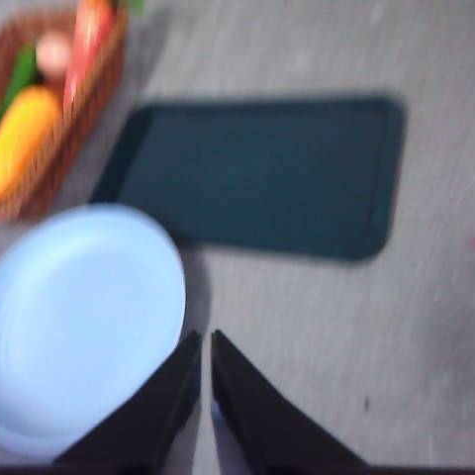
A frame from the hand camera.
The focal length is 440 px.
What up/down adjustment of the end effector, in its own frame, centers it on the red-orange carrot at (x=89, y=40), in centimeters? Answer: up by 9.3 cm
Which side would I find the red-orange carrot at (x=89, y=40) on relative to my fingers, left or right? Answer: left
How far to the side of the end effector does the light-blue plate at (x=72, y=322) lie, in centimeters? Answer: left by 11.1 cm
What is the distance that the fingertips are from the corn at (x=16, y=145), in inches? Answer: 14.4 in
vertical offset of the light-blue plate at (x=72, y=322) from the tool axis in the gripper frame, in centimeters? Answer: down by 13.2 cm
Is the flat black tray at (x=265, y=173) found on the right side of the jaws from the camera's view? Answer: yep
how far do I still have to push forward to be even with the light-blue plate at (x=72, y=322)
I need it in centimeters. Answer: 22.2 cm
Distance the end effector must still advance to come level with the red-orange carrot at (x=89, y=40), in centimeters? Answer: 39.3 cm
